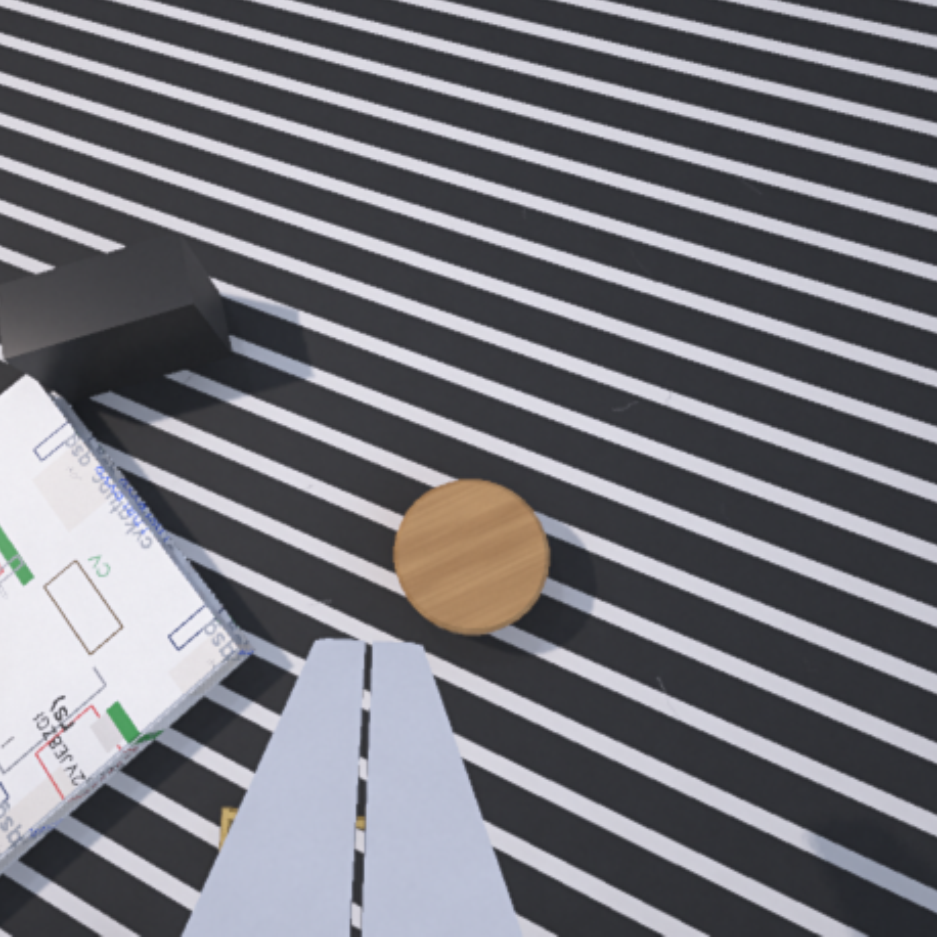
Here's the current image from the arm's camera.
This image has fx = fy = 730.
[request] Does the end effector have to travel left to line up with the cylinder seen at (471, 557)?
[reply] nope
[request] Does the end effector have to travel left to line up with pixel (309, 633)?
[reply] yep
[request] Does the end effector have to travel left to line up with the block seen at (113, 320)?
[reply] yep
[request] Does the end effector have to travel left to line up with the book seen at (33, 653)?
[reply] yep
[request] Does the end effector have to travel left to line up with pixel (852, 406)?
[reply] nope
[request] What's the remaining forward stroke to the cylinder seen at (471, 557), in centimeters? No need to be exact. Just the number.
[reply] 10
